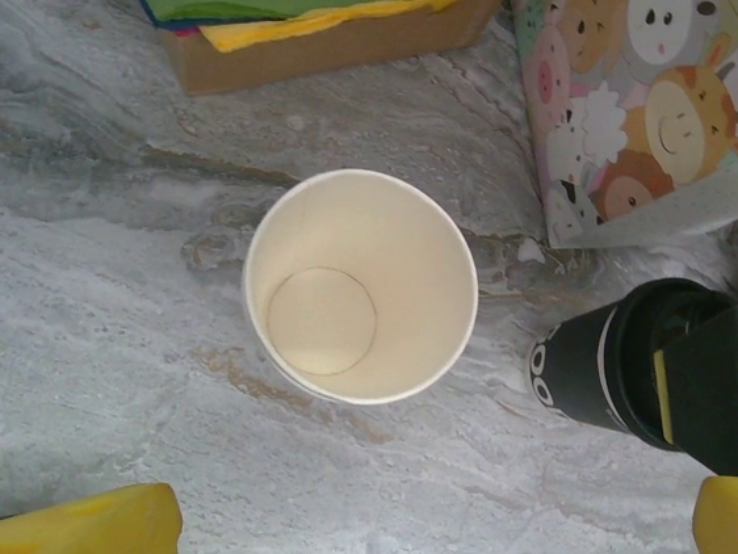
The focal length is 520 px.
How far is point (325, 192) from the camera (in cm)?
20.0
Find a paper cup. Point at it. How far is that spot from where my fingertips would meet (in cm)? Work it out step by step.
Where the fingertips would meet: at (433, 509), depth ≈ 9.3 cm
Paper cup: at (360, 285), depth ≈ 29.7 cm
Ahead = object depth - fingertip depth = 29.7 - 9.3 = 20.4 cm
Right of the fingertips ≈ -3.9 cm
Down from the fingertips ≈ -5.2 cm
Distance = √(ahead² + right² + down²) = √(20.4² + (-3.9)² + (-5.2)²) = 21.4 cm
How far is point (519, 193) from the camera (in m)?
0.373
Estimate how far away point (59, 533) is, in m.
0.071
